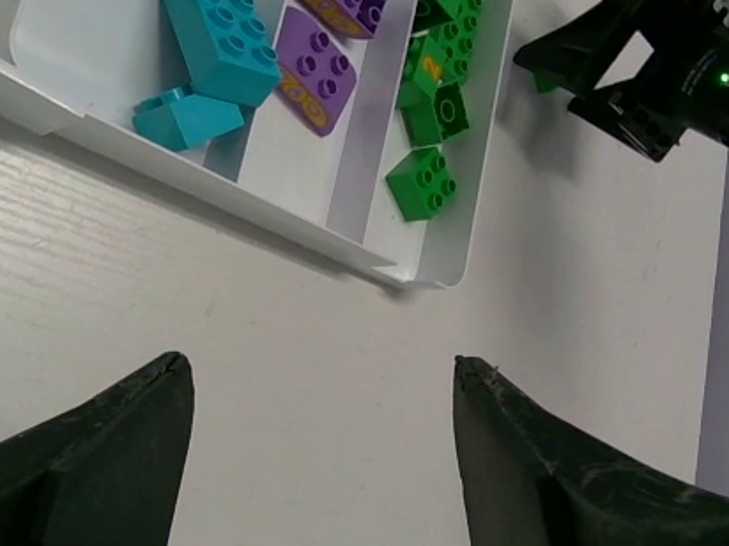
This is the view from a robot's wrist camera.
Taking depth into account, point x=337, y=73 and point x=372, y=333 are 145 mm apart.
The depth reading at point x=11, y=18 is 236 mm.
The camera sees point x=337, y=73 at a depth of 351 mm.
